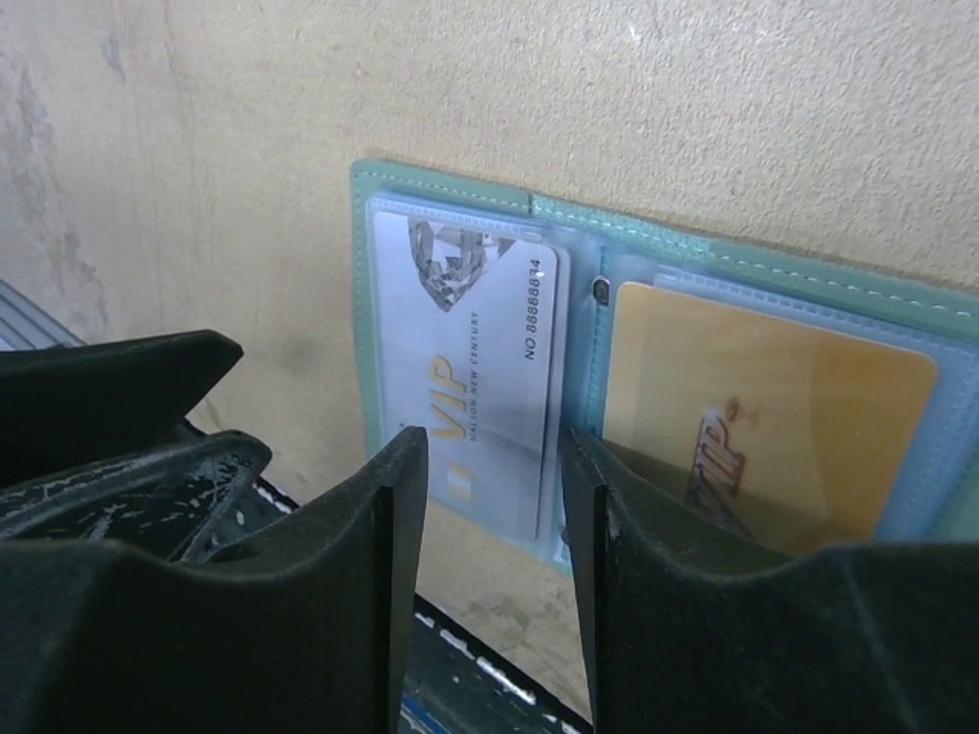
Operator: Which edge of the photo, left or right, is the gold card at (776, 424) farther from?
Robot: left
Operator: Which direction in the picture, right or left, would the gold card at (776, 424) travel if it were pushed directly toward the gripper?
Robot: left
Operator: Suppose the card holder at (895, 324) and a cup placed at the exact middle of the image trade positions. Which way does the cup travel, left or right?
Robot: right
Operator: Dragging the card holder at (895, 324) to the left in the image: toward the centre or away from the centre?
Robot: toward the centre
